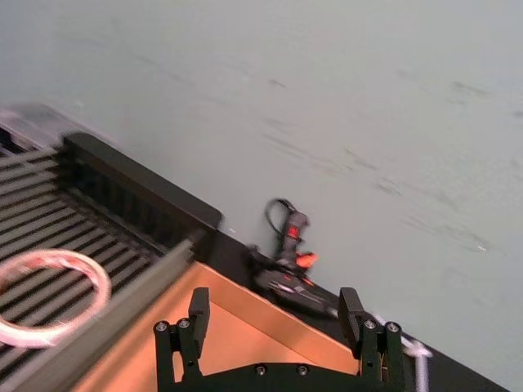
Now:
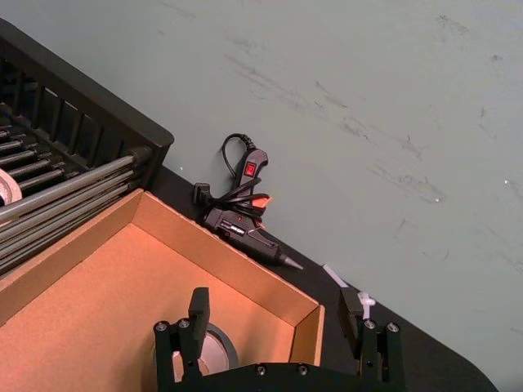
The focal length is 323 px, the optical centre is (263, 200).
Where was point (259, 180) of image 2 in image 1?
[301, 240]
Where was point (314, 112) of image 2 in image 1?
[346, 175]
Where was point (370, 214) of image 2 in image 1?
[413, 264]
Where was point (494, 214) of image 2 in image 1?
out of view
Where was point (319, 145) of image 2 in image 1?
[354, 204]
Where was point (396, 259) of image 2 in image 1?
[447, 306]
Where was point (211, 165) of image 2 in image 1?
[258, 226]
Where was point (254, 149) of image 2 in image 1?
[295, 211]
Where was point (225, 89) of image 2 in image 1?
[264, 161]
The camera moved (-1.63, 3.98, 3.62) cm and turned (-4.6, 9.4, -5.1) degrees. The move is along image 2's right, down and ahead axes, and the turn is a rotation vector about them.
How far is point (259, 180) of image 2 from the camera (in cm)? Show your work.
Match in image 1: (301, 240)
Lens distortion: small
Corrected for the turn = (301, 240) rotated by (4.6, -9.4, 5.1) degrees = (245, 215)
Disparity in y = 215 - 180 = 35 px
Pixels from centre = 215 - 200 = 15 px
Depth = (focal length * move down - pixels from centre * move ahead) / disparity = (323 * 3.98 - 15 * 3.62) / 35 = (1285.54 - 54.3) / 35 = 1231.24 / 35 = 35.2 cm
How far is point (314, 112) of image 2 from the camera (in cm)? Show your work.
Match in image 1: (346, 175)
Lens distortion: small
Corrected for the turn = (346, 175) rotated by (4.6, -9.4, 5.1) degrees = (295, 155)
Disparity in y = 155 - 112 = 43 px
Pixels from centre = 155 - 200 = -45 px
Depth = (focal length * move down - pixels from centre * move ahead) / disparity = (323 * 3.98 - (-45) * 3.62) / 43 = (1285.54 - (-162.9)) / 43 = 1448.44 / 43 = 33.7 cm
